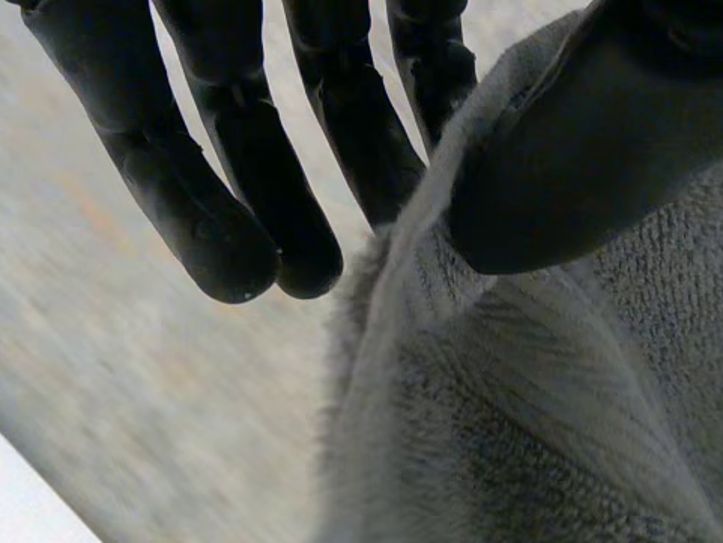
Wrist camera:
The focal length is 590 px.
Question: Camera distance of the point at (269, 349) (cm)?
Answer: ~65.9cm.

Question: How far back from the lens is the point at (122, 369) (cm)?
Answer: ~64.4cm.

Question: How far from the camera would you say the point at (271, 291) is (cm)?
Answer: ~66.3cm.

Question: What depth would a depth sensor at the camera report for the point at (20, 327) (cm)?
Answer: ~63.8cm.

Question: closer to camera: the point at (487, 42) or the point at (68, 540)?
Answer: The point at (68, 540).

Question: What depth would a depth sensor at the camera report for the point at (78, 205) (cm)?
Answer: ~64.8cm.

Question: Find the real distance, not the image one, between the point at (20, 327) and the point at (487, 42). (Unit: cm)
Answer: ~60.6cm.

